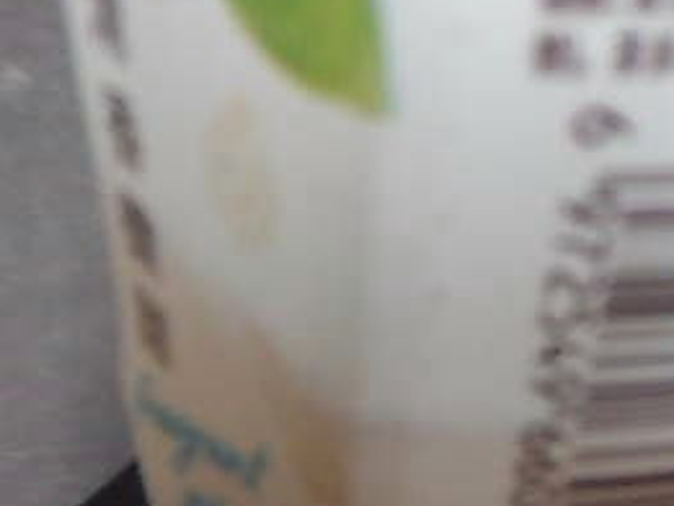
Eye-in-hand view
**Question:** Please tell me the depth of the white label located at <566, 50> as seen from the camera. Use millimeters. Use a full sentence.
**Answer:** The camera sees the white label located at <566, 50> at a depth of 51 mm.

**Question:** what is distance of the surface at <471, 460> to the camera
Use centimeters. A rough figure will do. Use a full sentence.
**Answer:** The distance from the camera to the surface at <471, 460> is 7 cm.

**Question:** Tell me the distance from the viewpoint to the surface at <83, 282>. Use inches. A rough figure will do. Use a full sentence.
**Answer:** From the viewpoint of this photo, the surface at <83, 282> is 14 in away.

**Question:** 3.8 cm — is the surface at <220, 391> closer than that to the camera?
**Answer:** No

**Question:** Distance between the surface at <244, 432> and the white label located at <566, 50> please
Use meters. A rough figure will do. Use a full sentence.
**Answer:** Measured point to point, the surface at <244, 432> and the white label located at <566, 50> are 0.03 m apart.

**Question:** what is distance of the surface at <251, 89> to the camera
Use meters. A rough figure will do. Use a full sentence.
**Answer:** The estimated depth of the surface at <251, 89> from the camera is 0.06 m.

